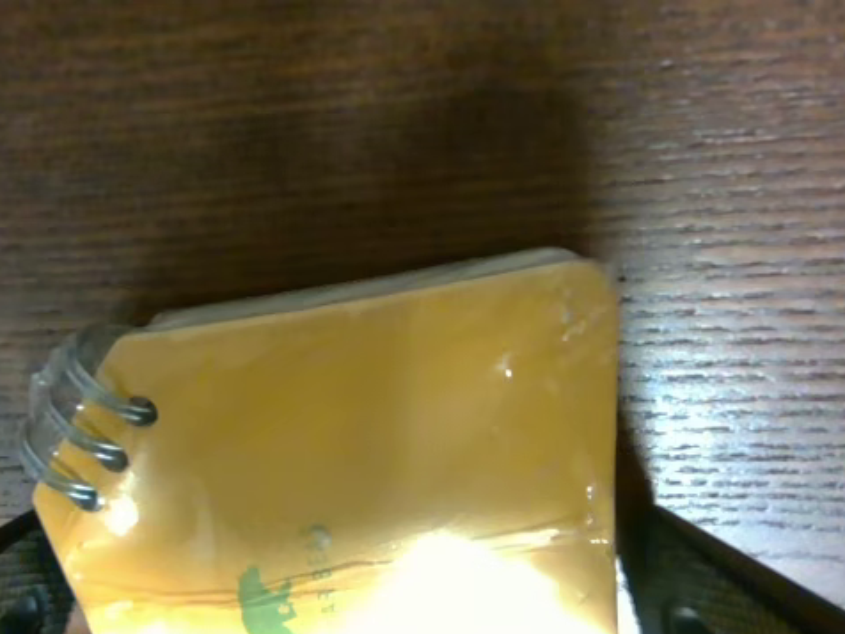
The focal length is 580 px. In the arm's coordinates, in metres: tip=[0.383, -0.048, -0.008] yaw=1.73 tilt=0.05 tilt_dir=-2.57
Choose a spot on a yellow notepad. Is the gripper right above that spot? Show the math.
Yellow notepad: pixel (357, 487)
Where the gripper would land: (354, 529)
Offset right in the picture ≈ 0.001 m
Offset up in the picture ≈ 0.021 m
Picture right, in the arm's axes = (cos(yaw), sin(yaw)) = (cos(1.73), sin(1.73)) = (-0.159, 0.987)
Picture up, in the arm's axes = (-sin(yaw), cos(yaw)) = (-0.987, -0.159)
Move = offset right · picture right + offset up · picture up = 0.001 · (-0.159, 0.987) + 0.021 · (-0.987, -0.159) = (-0.021, -0.002) m
New position = tip + move = (0.383, -0.048) + (-0.021, -0.002) = (0.362, -0.050) m
Distance to move = √((-0.021)² + (-0.002)²) = 0.021 m
Lined up (within 0.02 m)? 0.021 ≥ 0.02, so no
